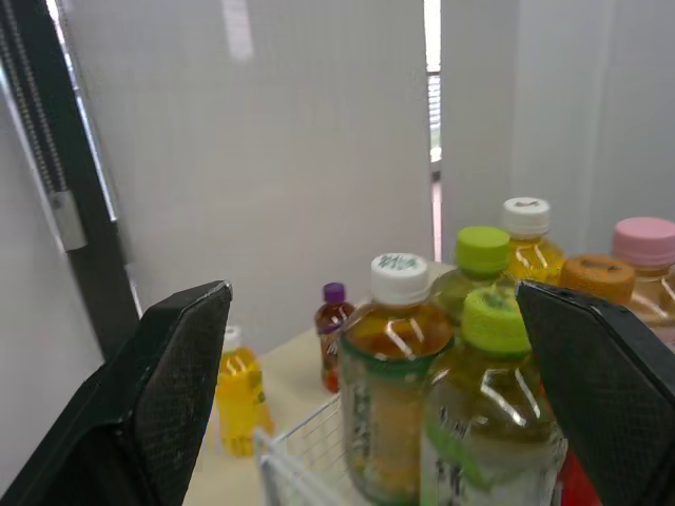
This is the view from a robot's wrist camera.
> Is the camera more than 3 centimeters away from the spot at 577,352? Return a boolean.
true
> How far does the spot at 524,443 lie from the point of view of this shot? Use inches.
around 6.1 inches
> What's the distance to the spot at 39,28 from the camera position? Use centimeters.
around 49.1 centimeters
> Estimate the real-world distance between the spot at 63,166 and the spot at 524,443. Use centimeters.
around 60.2 centimeters
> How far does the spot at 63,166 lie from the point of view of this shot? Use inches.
around 21.1 inches
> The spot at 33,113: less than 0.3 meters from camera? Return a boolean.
false
